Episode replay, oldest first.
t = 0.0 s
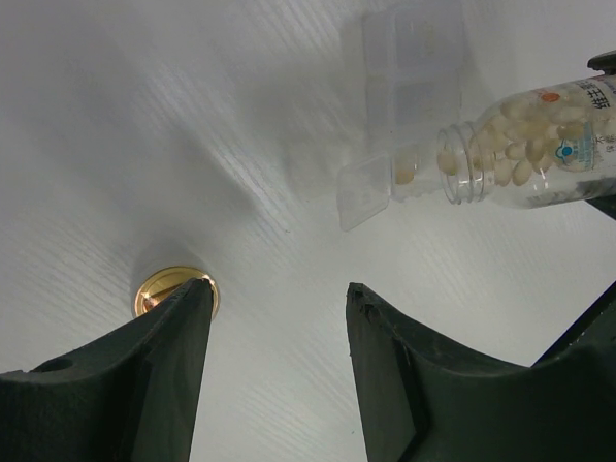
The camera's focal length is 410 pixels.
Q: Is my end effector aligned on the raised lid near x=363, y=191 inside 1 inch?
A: no
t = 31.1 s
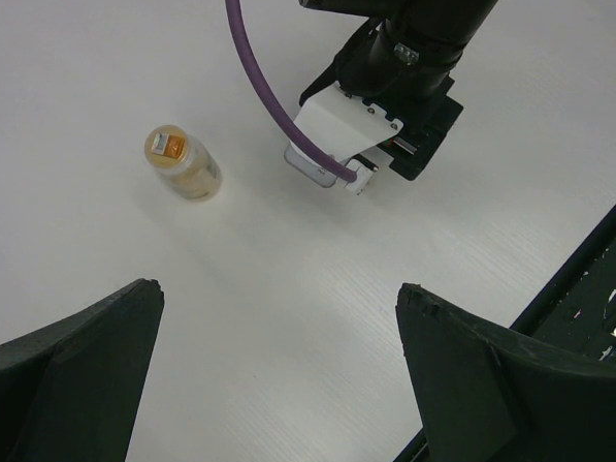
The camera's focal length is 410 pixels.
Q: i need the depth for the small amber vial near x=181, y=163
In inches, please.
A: approx. 13.4 inches
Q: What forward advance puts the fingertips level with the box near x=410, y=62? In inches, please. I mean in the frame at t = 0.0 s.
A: approx. 4.5 inches
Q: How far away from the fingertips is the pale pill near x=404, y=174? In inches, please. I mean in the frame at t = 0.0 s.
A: approx. 4.0 inches
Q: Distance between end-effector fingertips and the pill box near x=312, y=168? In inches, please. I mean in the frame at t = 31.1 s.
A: approx. 5.6 inches
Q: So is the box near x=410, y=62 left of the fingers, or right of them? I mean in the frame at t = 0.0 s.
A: right
